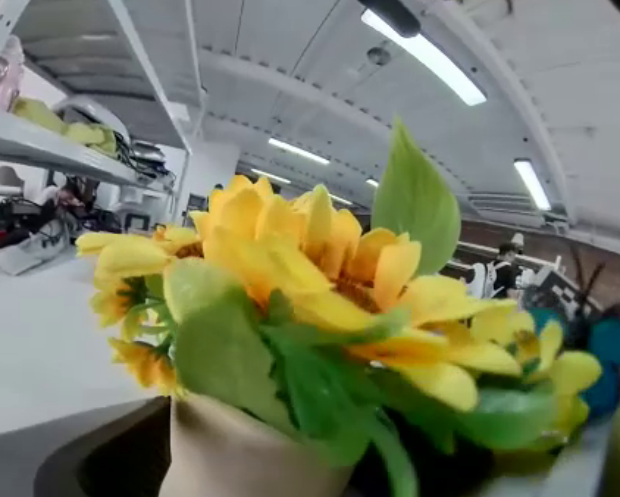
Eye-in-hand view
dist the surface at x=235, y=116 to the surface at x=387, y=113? 2833 millimeters
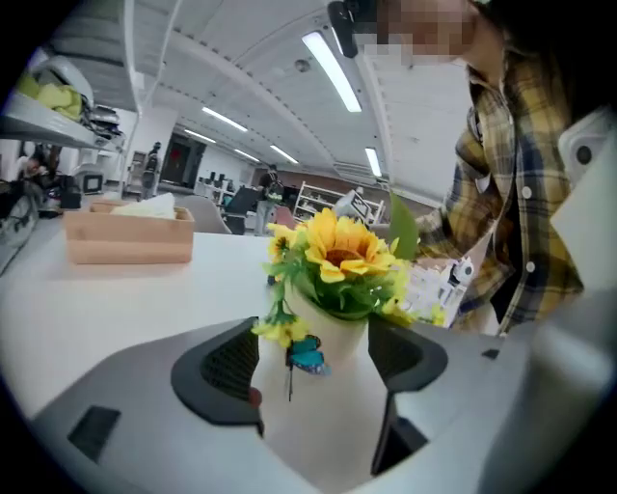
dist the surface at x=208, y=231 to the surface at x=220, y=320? 959 millimeters
